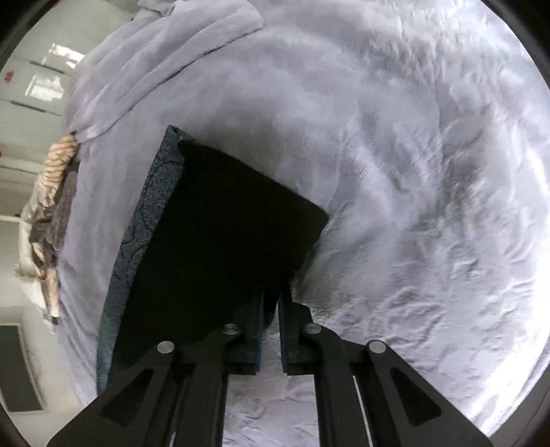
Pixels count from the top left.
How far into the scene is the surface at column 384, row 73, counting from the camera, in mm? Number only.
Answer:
104
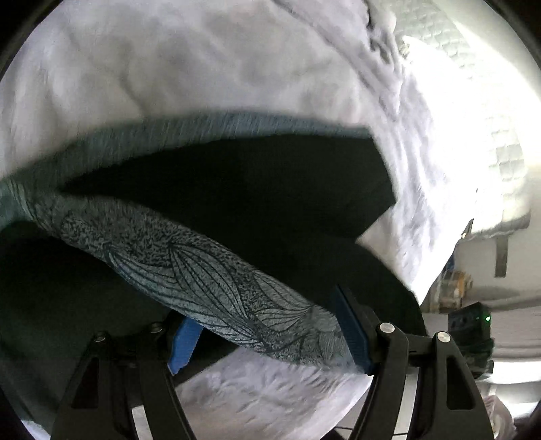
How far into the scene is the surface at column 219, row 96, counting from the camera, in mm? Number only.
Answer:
161
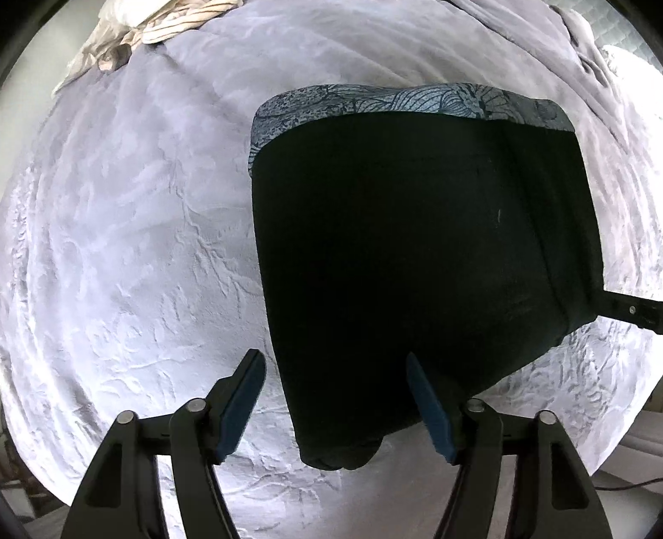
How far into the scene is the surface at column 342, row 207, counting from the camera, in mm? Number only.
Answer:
147
